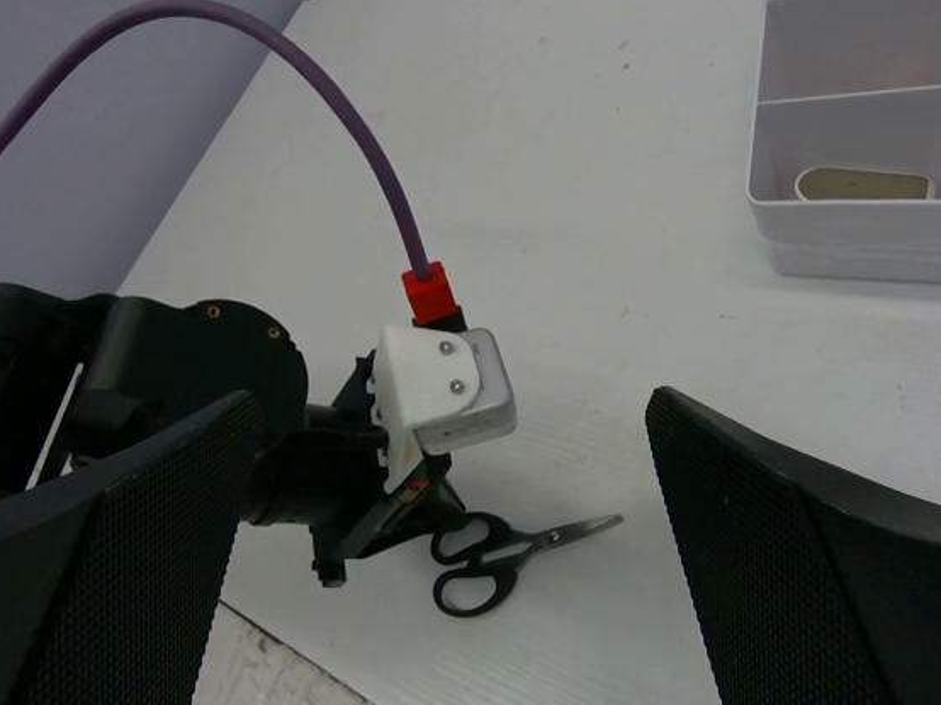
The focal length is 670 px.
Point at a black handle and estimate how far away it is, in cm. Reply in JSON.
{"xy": [503, 576], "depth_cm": 37.2}
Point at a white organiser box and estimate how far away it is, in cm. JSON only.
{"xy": [907, 38], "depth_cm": 32.7}
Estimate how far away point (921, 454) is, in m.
0.304
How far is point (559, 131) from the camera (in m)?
0.541
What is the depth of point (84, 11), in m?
0.782
